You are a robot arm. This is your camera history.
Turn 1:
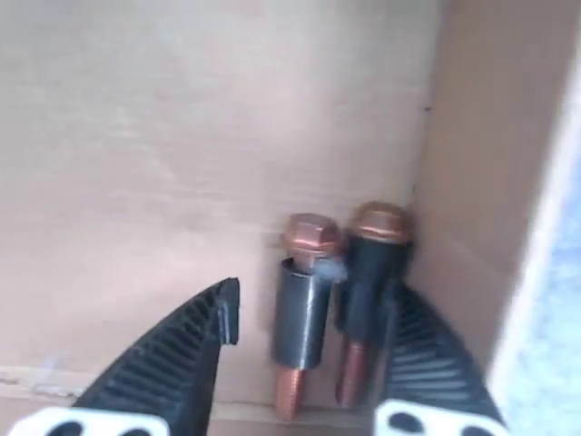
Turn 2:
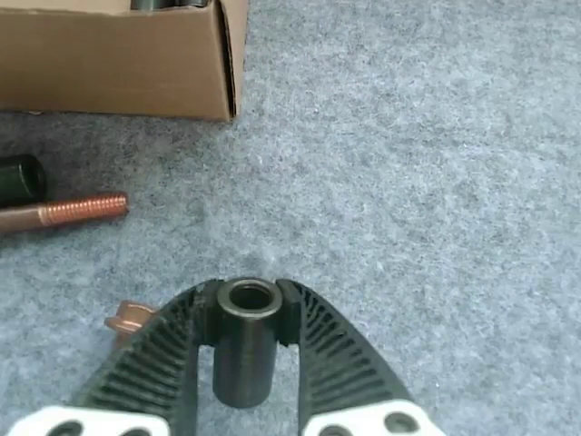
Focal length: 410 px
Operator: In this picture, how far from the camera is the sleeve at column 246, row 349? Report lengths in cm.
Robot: 11.3
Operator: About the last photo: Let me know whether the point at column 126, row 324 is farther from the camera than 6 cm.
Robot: Yes.
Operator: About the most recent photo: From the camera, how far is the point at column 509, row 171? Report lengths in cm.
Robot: 17.8
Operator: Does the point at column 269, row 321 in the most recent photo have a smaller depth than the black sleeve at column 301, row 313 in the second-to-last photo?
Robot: Yes.
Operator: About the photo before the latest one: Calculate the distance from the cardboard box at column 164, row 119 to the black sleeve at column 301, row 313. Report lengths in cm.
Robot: 8.2
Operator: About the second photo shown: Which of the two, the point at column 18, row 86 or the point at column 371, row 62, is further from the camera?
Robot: point at column 371, row 62
